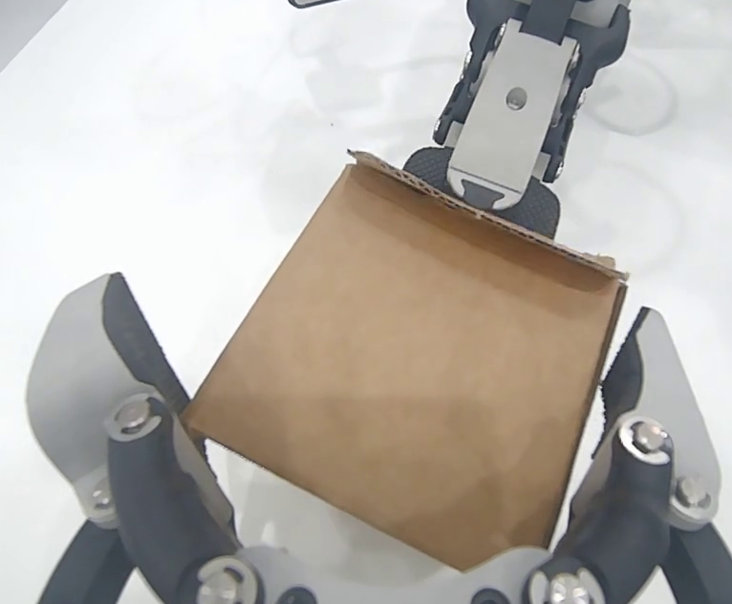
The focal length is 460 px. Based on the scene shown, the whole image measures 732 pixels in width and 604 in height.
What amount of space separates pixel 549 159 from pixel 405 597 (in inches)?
6.64

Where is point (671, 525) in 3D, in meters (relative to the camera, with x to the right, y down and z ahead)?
(0.054, 0.040, 0.076)

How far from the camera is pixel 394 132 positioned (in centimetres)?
23.6

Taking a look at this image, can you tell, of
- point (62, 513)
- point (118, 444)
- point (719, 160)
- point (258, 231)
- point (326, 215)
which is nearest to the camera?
point (118, 444)

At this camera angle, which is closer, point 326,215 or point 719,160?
point 326,215

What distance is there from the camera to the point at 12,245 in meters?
0.21

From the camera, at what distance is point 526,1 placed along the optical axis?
13.3 centimetres

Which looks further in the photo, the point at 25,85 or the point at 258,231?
the point at 25,85

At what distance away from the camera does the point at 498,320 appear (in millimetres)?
108

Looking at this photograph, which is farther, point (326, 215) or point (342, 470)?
point (326, 215)

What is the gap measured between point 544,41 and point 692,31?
9.97 inches

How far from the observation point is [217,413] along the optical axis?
0.10m

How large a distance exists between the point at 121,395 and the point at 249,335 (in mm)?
29

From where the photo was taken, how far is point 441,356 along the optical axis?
0.342 feet

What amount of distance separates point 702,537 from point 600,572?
28mm

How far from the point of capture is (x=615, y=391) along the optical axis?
3.85 inches

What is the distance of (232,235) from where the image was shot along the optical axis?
210 mm

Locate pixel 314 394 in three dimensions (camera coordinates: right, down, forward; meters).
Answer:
(-0.011, 0.020, 0.101)

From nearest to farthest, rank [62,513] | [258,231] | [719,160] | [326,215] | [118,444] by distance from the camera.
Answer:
[118,444], [326,215], [62,513], [258,231], [719,160]

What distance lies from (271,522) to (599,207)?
203mm

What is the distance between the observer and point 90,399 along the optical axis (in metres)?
0.09

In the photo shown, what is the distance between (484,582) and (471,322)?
0.06 meters

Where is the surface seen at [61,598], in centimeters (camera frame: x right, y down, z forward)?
(-4.9, 4.7, 7.4)
